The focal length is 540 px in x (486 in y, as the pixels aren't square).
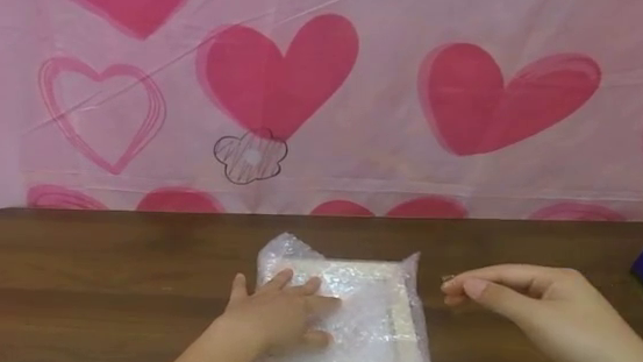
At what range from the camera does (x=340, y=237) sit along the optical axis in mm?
668

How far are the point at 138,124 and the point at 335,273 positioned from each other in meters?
0.283

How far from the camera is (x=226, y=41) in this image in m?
0.527

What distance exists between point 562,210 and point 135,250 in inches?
19.70

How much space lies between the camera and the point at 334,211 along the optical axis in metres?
0.687

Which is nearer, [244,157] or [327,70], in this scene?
[327,70]

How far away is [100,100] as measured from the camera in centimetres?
57.7

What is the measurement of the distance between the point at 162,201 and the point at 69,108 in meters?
0.169

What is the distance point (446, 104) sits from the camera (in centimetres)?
58.7

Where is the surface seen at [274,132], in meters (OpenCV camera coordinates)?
(-0.052, -0.059, 0.600)

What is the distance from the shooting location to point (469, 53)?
552 millimetres

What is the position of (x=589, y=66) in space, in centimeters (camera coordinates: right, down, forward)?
(23.4, -11.2, 55.8)

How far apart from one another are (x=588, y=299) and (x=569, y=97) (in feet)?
0.912

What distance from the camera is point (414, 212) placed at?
2.256 ft

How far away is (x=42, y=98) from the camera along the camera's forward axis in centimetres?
57.2

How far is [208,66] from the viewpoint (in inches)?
21.34

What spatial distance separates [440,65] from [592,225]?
0.321 metres

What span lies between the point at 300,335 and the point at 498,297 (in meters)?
0.158

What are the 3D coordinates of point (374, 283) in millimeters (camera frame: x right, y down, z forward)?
(52, 117, 566)
